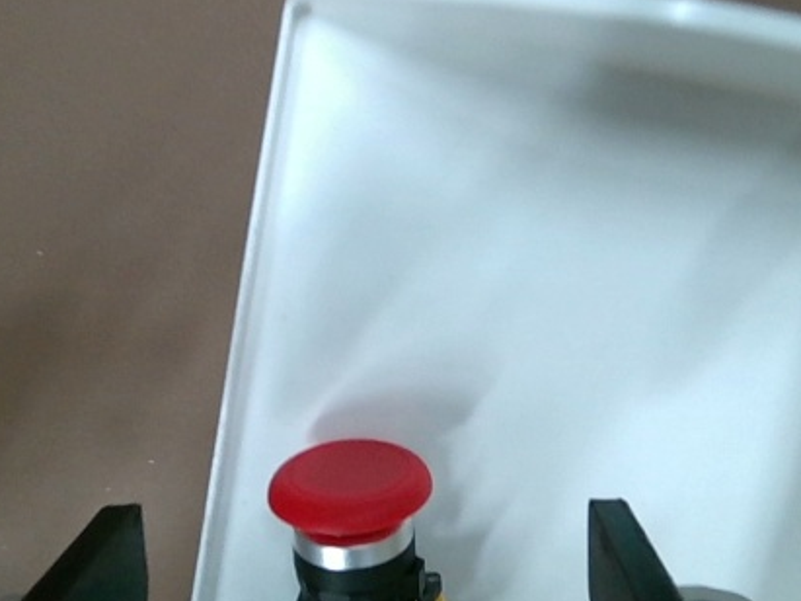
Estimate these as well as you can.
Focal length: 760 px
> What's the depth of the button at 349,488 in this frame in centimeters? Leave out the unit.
18.2
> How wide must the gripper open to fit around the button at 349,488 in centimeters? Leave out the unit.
2.8
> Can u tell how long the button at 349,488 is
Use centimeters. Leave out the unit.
4.0
